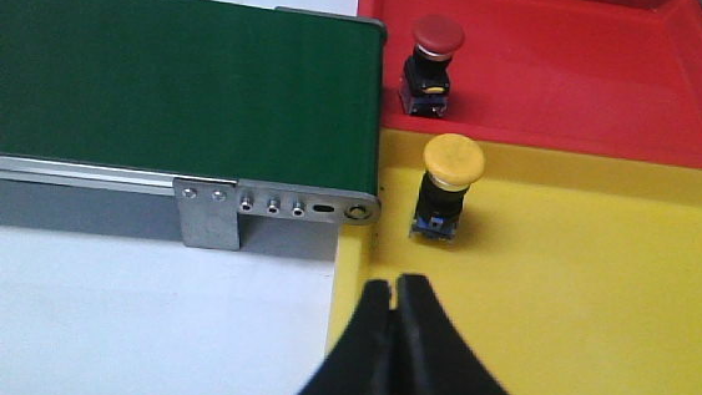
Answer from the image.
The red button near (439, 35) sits 430 mm from the camera.
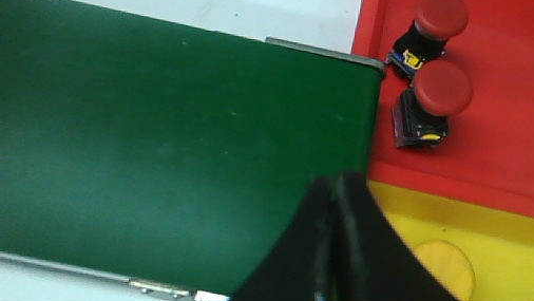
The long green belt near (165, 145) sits 289 mm from the camera.
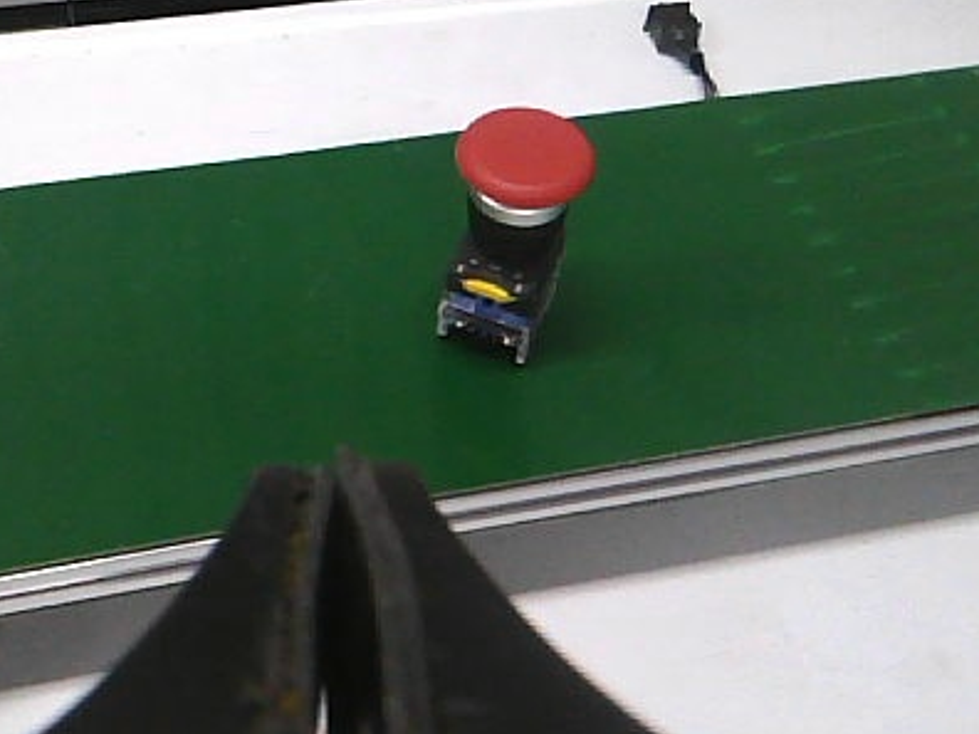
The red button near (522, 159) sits 321 mm from the camera.
